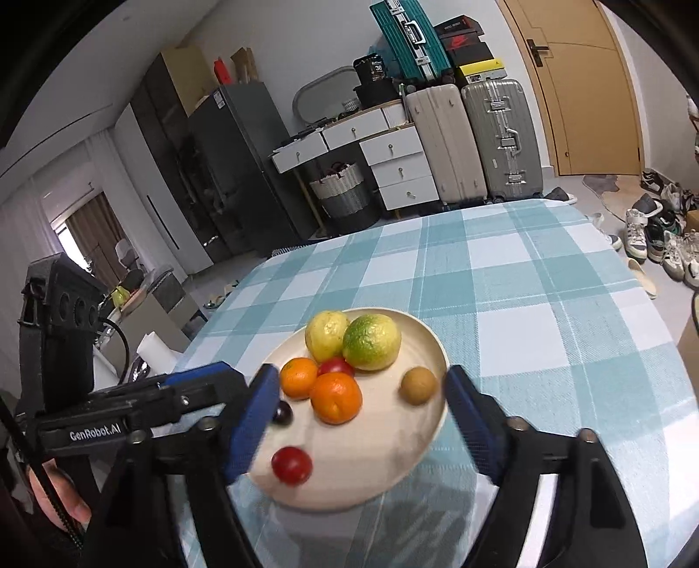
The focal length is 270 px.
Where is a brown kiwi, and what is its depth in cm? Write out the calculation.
Position in the image: (418, 386)
Edges: (404, 401), (430, 371)
Size in pixels = sqrt((430 - 404)^2 + (401 - 371)^2) = 40 px
Actual size: about 3.2 cm
Distance from the camera = focal length * actual size / size in pixels = 270 * 3.2 / 40 = 21.6 cm
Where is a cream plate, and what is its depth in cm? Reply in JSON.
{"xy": [433, 345], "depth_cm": 22.8}
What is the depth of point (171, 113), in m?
1.641
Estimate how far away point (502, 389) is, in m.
0.192
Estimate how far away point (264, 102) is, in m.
1.701
